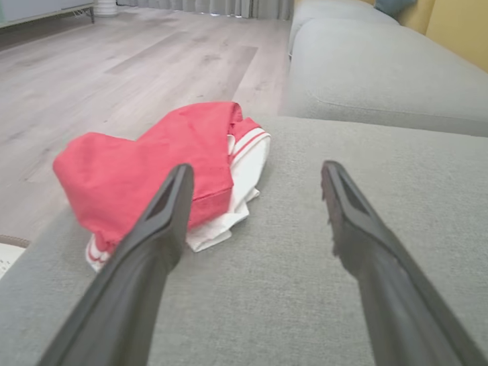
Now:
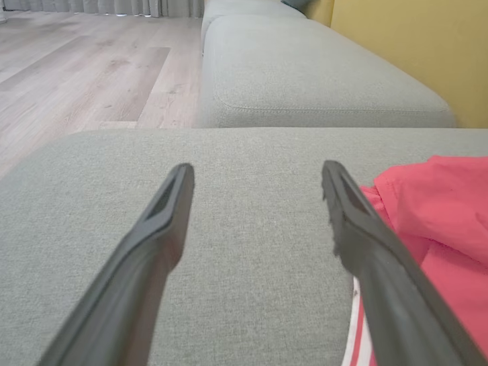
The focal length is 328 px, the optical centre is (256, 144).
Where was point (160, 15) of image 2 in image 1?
[250, 16]
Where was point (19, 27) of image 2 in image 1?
[127, 21]
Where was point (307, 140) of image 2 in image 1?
[399, 136]
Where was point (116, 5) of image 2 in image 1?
[211, 4]
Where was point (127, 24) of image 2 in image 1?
[219, 23]
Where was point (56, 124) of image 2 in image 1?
[156, 106]
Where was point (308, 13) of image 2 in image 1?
[402, 20]
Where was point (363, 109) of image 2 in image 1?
[456, 118]
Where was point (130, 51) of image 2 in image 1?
[221, 47]
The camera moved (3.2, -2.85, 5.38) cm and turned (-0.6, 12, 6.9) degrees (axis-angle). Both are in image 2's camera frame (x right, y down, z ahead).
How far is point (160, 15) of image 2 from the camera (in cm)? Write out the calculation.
In image 1: (250, 16)
Lens distortion: small
With the camera's turn undone = (250, 16) rotated by (0.6, -12, -6.9) degrees = (164, 14)
Disparity in x = 164 - 160 = 4 px, too small to triangulate
Estimated depth ≈ 348.9 cm
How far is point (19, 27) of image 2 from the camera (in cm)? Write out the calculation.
In image 1: (127, 21)
Lens distortion: too large to triangulate
Estimated depth ≈ 262.7 cm
